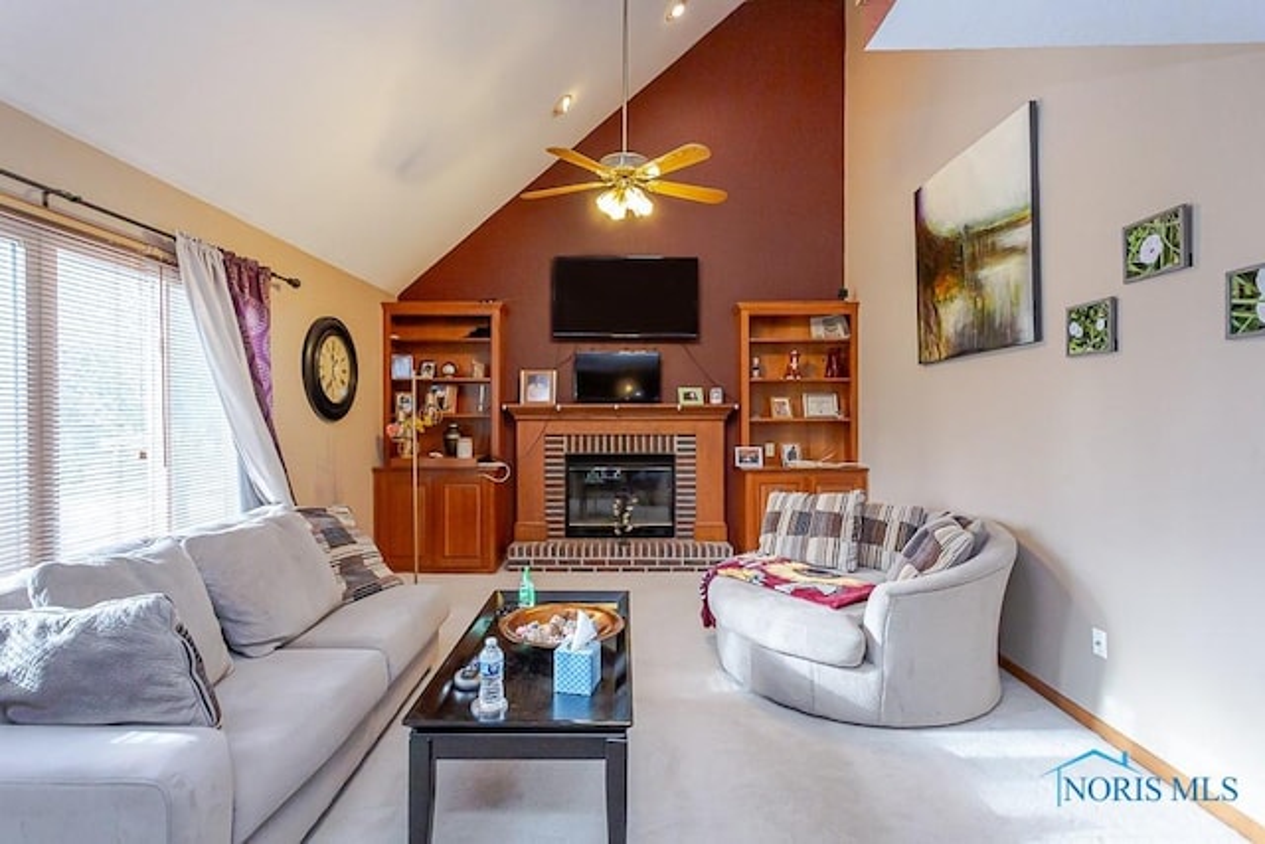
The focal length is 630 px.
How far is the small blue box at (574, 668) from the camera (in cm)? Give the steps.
Edge pixels: (590, 642), (589, 696)
Actual size ≈ 17.2 cm
Size in pixels = √((590 − 589)² + (696 − 642)²) = 54 px
Distance from the camera = focal length × actual size / size in pixels = 630 × 17.2 / 54 = 200.7 cm
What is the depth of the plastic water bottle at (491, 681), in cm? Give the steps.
Edge pixels: (494, 636), (490, 716)
Actual size ≈ 24.3 cm
Size in pixels = √((494 − 490)² + (716 − 636)²) = 80 px
Distance from the camera = focal length × actual size / size in pixels = 630 × 24.3 / 80 = 191.4 cm
